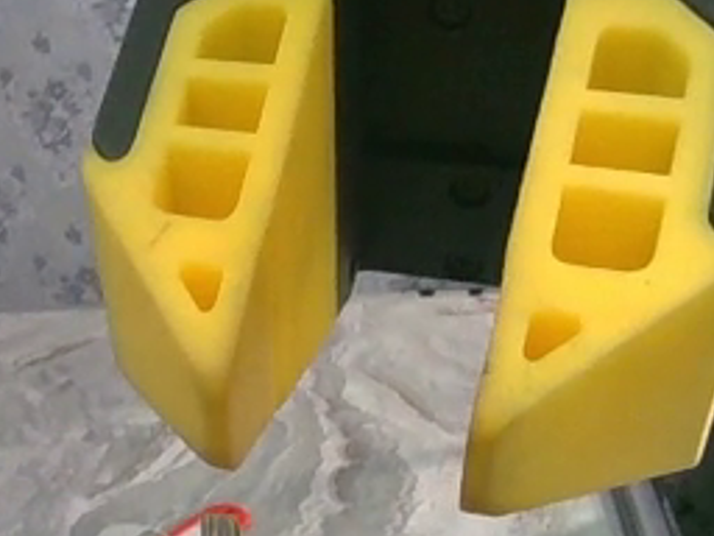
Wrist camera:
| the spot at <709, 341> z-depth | 12 centimeters. |
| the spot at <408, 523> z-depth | 45 centimeters. |
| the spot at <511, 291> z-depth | 12 centimeters. |
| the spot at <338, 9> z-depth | 15 centimeters. |
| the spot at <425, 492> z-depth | 47 centimeters. |
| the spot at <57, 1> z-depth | 67 centimeters. |
